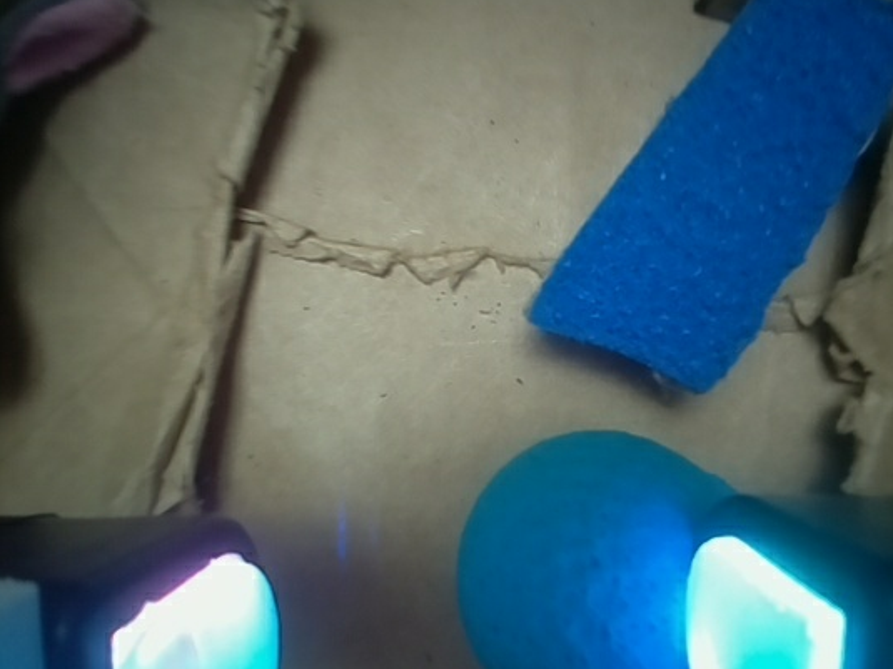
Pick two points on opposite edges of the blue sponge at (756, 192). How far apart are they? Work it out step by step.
Physical size ≈ 2.6 cm
Edges: (659, 123), (814, 234)
Size in pixels = √((814 - 659)² + (234 - 123)²) = 191 px
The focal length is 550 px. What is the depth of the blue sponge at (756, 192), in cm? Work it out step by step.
Distance from the camera = focal length × physical size / size in pixels = 550 × 2.6 / 191 = 7.5 cm
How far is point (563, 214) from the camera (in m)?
0.094
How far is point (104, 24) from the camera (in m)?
0.090
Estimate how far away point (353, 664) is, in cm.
9.4
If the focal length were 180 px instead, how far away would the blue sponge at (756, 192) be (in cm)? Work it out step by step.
Distance from the camera = focal length × physical size / size in pixels = 180 × 2.6 / 191 = 2.5 cm
